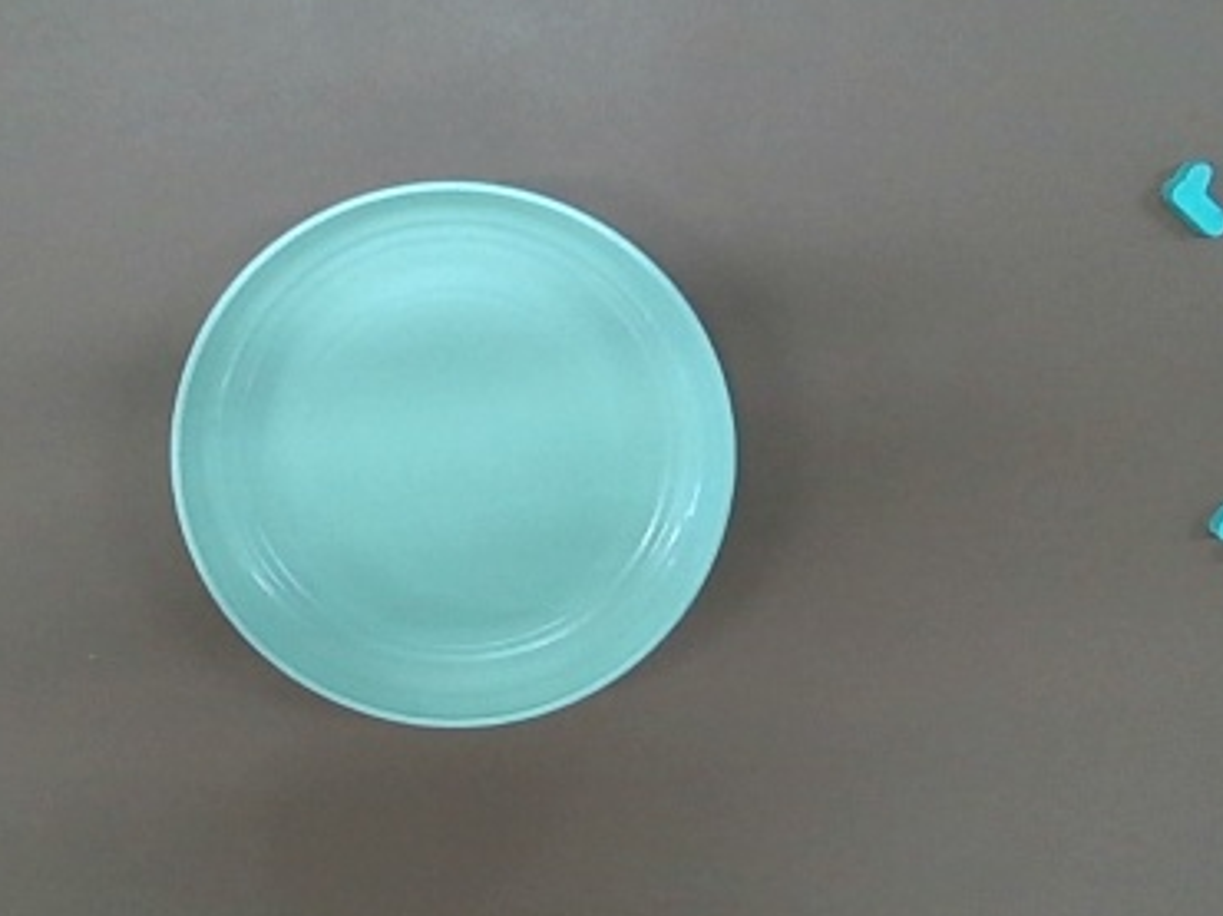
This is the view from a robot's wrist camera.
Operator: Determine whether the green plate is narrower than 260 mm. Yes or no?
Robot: Yes
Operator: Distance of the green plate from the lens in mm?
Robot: It's 466 mm away.
